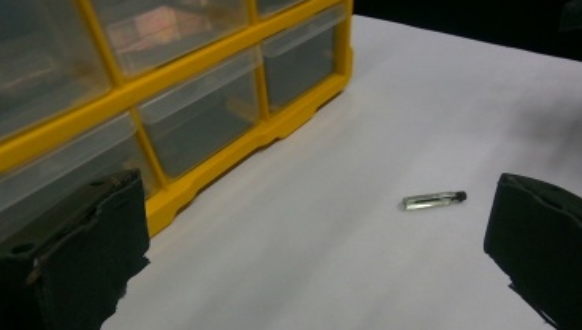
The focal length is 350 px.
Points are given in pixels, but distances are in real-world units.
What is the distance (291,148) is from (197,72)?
131 mm

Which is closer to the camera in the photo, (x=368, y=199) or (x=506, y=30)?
(x=368, y=199)

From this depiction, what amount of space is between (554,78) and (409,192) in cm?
28.1

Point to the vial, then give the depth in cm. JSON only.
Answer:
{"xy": [433, 200], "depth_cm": 28.7}

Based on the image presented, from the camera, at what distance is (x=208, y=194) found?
31.3 centimetres

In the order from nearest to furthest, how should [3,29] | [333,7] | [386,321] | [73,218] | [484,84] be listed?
[73,218] → [3,29] → [386,321] → [333,7] → [484,84]

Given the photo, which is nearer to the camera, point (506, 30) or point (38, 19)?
point (38, 19)

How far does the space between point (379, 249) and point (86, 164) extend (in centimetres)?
21.7

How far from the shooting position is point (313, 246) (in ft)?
0.875

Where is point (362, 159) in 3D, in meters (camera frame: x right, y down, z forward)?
(0.069, -0.005, 0.337)

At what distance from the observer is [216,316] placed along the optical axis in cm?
22.9

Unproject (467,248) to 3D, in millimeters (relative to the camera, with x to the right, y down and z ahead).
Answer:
(132, 63, 258)

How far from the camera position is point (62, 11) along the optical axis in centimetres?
18.4

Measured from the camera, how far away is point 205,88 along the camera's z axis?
0.859 ft

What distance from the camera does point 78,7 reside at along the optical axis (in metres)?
0.189

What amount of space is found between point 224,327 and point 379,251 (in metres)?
0.124

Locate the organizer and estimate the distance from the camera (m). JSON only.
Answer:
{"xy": [186, 100], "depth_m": 0.254}

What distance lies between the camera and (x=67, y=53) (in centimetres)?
19.4

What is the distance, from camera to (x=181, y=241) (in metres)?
0.276
